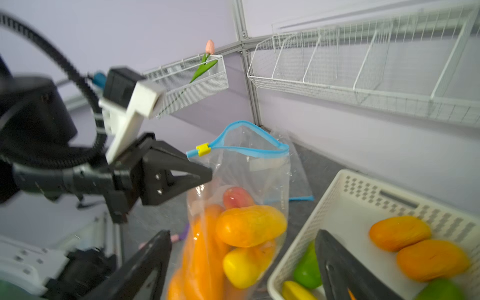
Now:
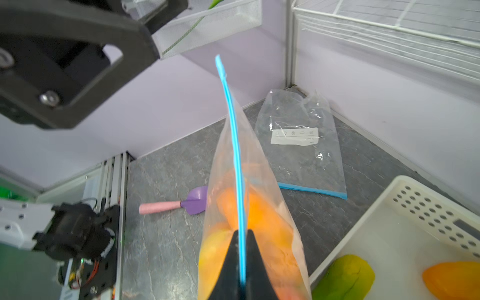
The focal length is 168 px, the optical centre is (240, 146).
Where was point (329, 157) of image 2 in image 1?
[296, 172]
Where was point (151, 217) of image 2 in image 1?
hidden
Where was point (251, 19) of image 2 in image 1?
[221, 85]
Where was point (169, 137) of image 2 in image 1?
hidden
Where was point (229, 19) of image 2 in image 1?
[206, 86]
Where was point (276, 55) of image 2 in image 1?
[243, 105]
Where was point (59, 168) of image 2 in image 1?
[49, 233]
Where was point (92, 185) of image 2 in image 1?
[84, 243]
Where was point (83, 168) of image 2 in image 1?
[73, 229]
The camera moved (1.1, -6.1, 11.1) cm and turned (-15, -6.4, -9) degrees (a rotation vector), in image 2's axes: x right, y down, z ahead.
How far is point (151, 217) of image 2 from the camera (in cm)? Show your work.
In image 1: hidden, so can't triangulate
Estimated depth ≈ 45.5 cm
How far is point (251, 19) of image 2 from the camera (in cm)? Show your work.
In image 1: (221, 85)
Lens distortion: small, but non-square pixels can throw off triangulation
Estimated depth ≈ 41.5 cm
